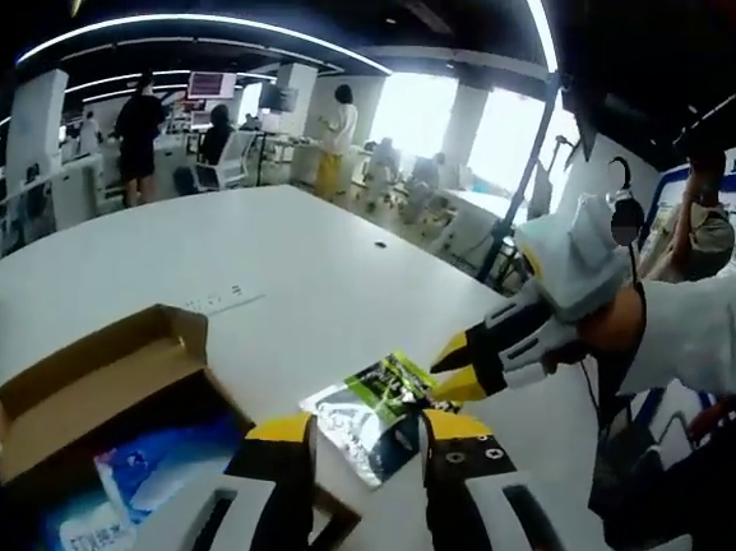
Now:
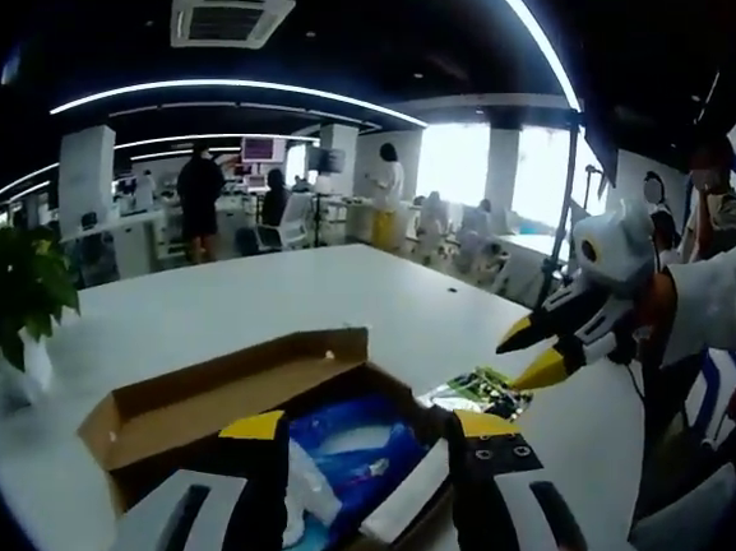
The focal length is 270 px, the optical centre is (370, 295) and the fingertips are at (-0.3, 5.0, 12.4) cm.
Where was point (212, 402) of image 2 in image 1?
[73, 398]
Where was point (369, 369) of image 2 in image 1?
[206, 379]
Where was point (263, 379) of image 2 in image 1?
[120, 368]
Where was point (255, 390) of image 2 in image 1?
[110, 384]
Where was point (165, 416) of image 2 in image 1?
[37, 417]
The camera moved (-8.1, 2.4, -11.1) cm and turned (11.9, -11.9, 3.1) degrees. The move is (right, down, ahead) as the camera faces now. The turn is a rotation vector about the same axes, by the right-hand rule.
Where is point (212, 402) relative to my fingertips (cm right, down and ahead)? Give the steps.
In image 1: (73, 398)
Lens distortion: too large to triangulate
Depth by eye ≈ 25.0 cm
Right of the camera ≈ -18.0 cm
Down from the camera ≈ 12.2 cm
From the fingertips = (right, down, depth) − fingertips = (-18.0, 12.2, 25.0) − (-0.3, 5.0, 12.4) = (-17.7, 7.2, 12.6) cm
Is that point where the fingertips would close? no
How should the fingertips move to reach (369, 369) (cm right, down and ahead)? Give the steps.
In image 1: (206, 379)
Lens distortion: too large to triangulate
Depth by eye ≈ 28.0 cm
Right of the camera ≈ -0.2 cm
Down from the camera ≈ 7.9 cm
From the fingertips = (right, down, depth) − fingertips = (-0.2, 7.9, 28.0) − (-0.3, 5.0, 12.4) = (0.1, 2.9, 15.6) cm
Is that point where the fingertips would close? no
